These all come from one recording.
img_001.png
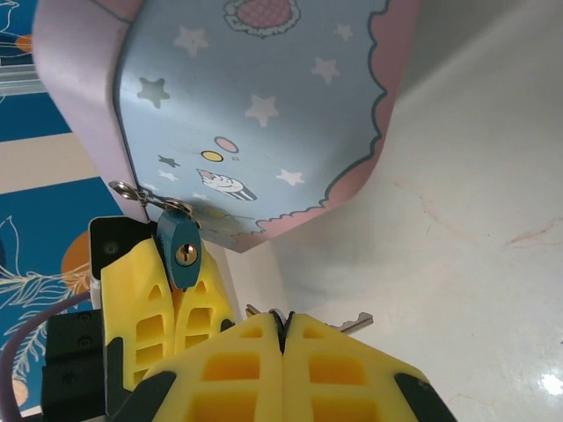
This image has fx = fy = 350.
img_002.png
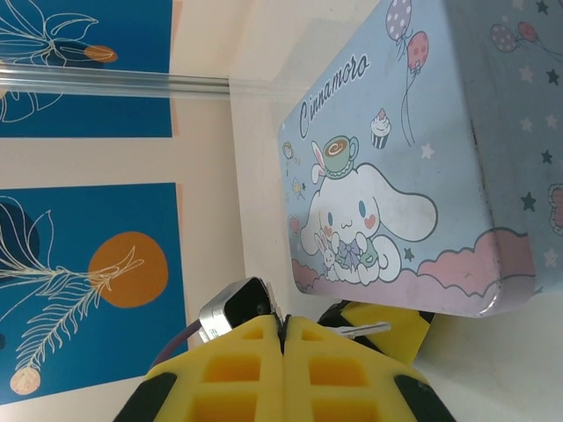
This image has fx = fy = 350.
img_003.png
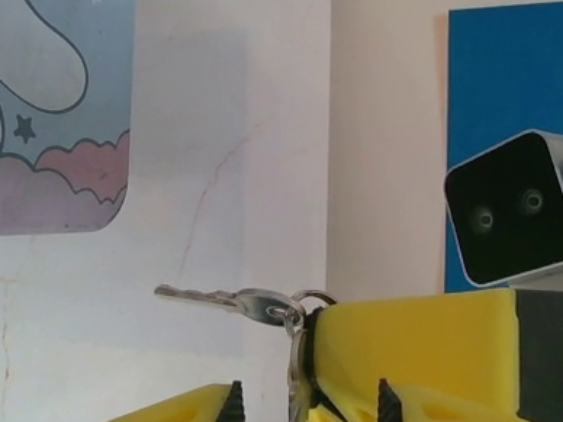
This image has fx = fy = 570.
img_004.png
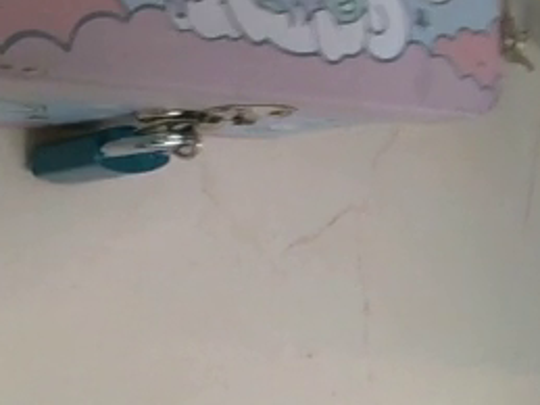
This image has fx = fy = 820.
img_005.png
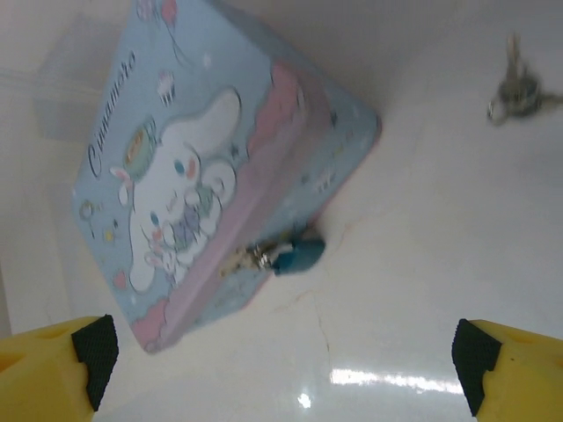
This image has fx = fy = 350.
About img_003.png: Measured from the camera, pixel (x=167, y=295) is 307mm away.
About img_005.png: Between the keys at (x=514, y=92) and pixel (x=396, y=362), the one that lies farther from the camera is pixel (x=396, y=362).
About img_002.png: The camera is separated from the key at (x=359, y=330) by 220mm.
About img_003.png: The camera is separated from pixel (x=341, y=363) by 104mm.
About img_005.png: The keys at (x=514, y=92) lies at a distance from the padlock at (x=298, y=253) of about 123mm.
